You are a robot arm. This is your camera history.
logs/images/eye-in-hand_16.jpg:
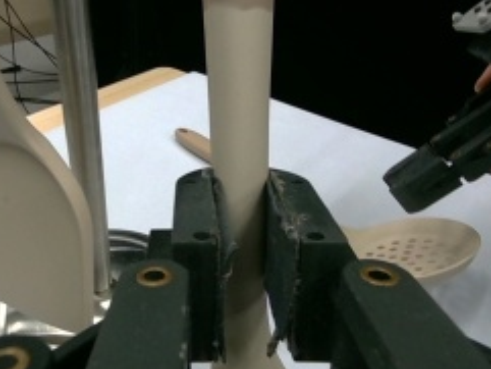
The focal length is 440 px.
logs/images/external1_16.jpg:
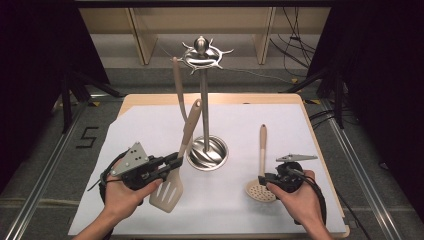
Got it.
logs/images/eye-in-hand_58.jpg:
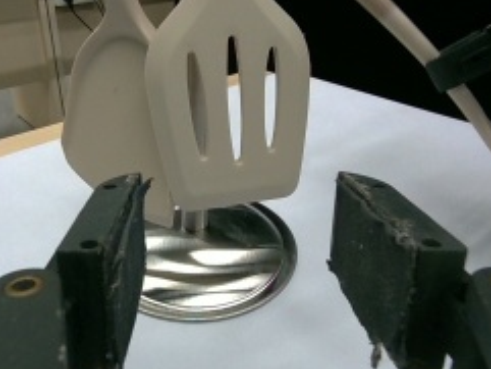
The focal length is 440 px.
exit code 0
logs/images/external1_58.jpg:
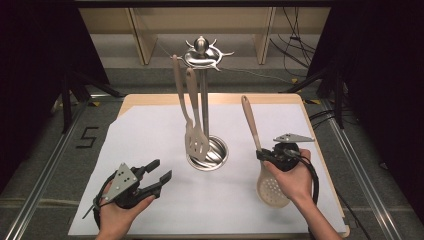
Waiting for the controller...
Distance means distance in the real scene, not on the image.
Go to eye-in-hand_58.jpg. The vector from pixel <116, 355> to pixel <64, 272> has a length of 18 mm.
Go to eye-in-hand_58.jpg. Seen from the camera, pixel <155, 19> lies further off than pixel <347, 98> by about 1028 mm.
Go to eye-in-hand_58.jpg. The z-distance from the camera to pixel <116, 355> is 76 mm.
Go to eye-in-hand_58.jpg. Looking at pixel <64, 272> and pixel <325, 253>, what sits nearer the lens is pixel <64, 272>.
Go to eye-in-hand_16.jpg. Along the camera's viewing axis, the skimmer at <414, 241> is 368 mm out.
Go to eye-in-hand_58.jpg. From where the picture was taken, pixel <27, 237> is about 315 mm away.
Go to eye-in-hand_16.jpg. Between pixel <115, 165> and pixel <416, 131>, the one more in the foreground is pixel <115, 165>.
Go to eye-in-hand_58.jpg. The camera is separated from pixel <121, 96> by 216 mm.
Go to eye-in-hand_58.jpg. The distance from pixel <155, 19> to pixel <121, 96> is 1559 mm.
